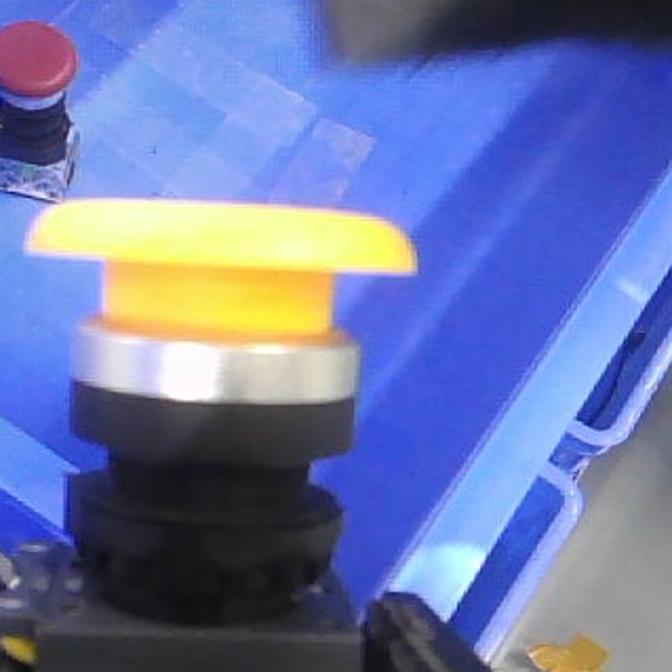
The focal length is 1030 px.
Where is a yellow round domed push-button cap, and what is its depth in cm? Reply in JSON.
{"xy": [205, 270], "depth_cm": 10.2}
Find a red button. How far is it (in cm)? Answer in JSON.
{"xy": [28, 55], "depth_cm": 41.8}
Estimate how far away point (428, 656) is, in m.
0.096
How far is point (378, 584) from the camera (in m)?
0.421
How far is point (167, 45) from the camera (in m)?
0.533
